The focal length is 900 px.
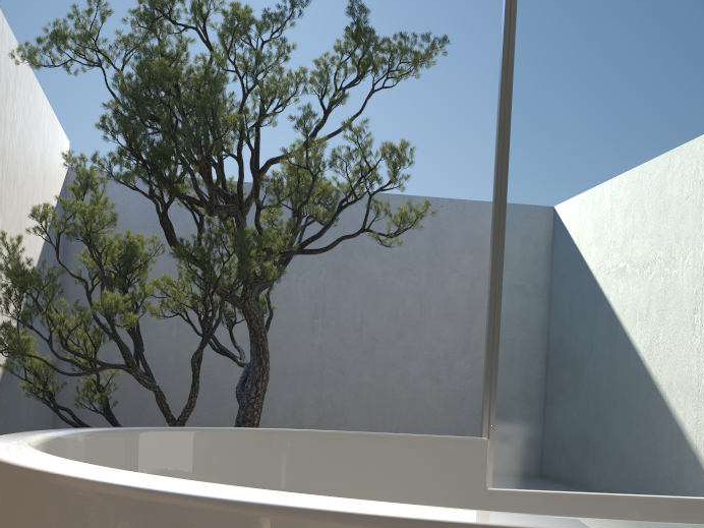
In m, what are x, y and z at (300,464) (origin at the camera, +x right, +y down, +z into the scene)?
(-0.07, 0.27, 1.20)

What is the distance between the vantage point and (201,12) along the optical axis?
5.11m

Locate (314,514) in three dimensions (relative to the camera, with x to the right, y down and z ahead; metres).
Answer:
(-0.02, 0.12, 0.43)

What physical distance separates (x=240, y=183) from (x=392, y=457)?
424 cm

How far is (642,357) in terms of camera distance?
10.3 feet

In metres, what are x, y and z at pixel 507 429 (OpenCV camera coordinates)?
(0.52, 0.56, 3.02)

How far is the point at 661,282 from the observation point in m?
3.18

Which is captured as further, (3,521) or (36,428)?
(36,428)

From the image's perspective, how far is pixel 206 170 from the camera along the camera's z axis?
5.48 metres

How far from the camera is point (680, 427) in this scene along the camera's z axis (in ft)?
10.2

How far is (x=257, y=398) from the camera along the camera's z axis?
18.7 feet

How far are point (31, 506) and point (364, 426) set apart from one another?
27.6 feet

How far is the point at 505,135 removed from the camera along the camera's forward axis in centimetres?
313

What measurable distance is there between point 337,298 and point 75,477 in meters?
8.42

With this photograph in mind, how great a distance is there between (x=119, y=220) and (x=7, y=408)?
285 centimetres

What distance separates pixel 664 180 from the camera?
3224mm

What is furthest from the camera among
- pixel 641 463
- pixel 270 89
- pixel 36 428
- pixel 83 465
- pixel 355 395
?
pixel 355 395

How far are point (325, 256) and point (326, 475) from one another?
776 centimetres

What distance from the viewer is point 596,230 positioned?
3159 millimetres

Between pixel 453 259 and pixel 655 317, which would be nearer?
pixel 655 317

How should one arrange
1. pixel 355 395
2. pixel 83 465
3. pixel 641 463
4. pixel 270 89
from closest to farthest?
pixel 83 465
pixel 641 463
pixel 270 89
pixel 355 395

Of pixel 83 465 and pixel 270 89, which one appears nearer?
pixel 83 465

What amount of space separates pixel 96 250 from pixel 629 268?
10.6ft
